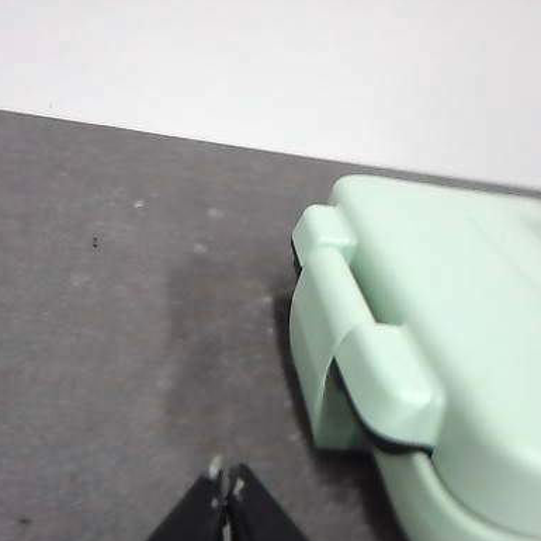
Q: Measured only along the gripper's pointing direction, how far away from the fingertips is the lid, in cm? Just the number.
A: 14.1
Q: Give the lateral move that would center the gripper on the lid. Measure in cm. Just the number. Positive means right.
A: +12.7
